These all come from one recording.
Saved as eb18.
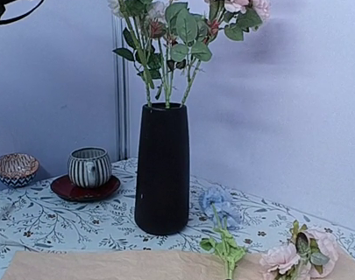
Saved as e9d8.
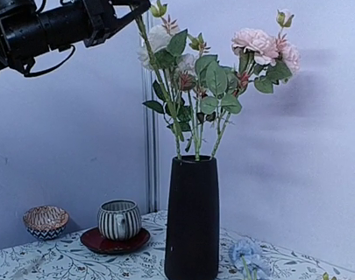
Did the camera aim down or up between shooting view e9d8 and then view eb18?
down

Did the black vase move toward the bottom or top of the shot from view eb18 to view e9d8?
bottom

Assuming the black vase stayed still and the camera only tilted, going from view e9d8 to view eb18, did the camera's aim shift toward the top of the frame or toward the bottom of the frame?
toward the bottom of the frame

